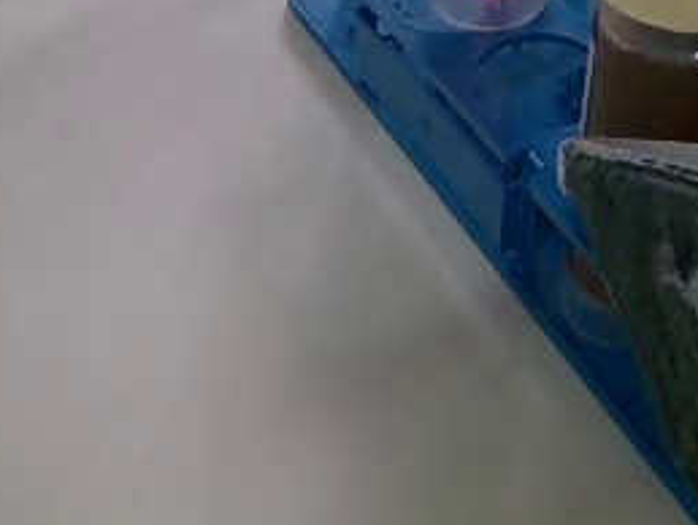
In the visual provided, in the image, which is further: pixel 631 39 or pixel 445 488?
pixel 445 488

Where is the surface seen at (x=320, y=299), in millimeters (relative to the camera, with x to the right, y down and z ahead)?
(-8, 9, 271)

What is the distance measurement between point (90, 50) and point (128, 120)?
0.111 feet

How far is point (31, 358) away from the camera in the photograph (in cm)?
26.1

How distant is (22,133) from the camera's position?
302 mm

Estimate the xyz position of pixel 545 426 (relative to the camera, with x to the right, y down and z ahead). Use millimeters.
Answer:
(42, 36, 253)

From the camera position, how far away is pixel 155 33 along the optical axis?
1.066ft

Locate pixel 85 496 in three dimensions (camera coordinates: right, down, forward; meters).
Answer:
(-0.060, 0.053, 0.241)

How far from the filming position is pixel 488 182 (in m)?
0.256

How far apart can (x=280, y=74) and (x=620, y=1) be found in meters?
0.150

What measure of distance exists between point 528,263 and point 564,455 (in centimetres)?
4.3

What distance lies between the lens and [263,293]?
0.893ft

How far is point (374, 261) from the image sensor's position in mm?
278

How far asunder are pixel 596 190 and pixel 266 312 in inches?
6.77

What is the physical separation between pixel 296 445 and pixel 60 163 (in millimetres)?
108

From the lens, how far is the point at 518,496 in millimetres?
244

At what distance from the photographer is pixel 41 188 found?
0.954ft

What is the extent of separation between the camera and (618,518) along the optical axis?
0.242 meters

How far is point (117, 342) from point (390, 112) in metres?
0.096

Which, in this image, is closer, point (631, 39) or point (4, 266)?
point (631, 39)
